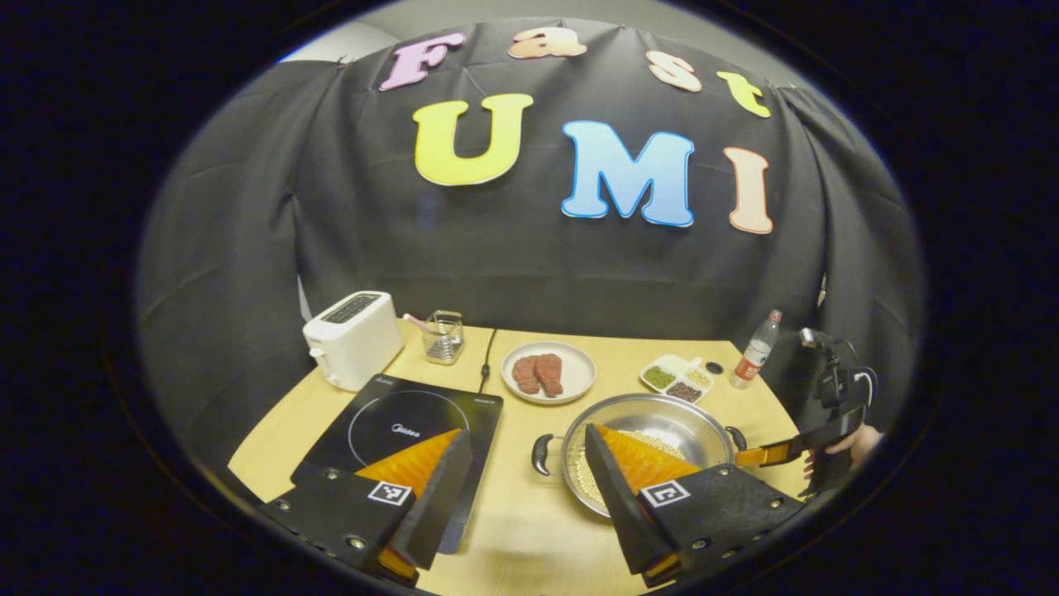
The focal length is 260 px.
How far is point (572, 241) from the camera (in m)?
0.697
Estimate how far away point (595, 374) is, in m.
0.561
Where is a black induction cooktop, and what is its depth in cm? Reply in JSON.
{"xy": [402, 410], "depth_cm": 41.6}
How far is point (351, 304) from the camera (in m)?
0.557
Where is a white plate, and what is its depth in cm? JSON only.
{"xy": [579, 367], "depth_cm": 62.8}
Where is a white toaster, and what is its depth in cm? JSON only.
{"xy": [354, 338], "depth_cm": 46.8}
